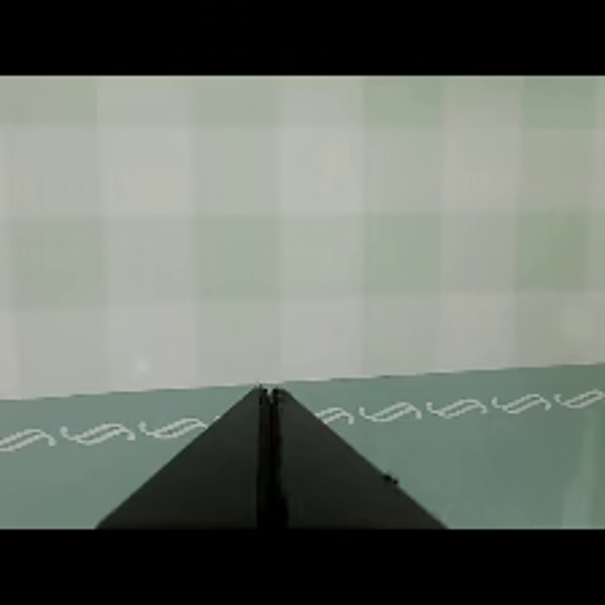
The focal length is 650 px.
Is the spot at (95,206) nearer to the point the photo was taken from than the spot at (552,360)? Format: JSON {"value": true}
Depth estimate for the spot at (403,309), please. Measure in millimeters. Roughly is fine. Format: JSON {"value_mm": 315}
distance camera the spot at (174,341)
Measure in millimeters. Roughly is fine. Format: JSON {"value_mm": 297}
